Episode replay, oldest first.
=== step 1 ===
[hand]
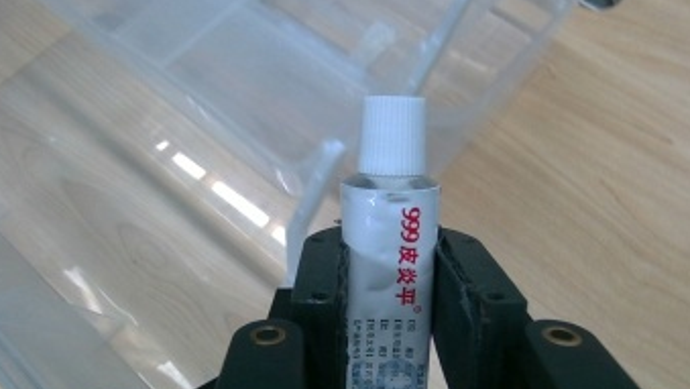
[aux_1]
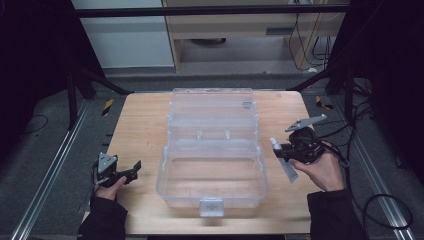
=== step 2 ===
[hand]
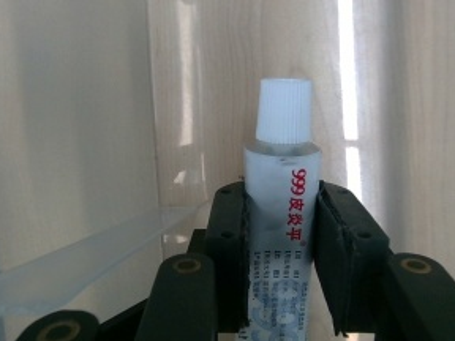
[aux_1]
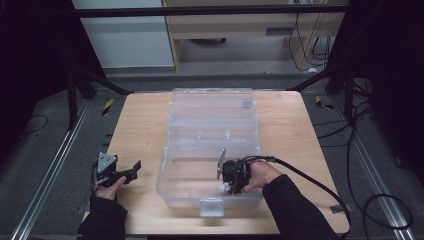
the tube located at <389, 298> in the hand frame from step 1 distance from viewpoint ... 92 mm
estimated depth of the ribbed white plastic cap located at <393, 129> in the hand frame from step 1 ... 94 mm
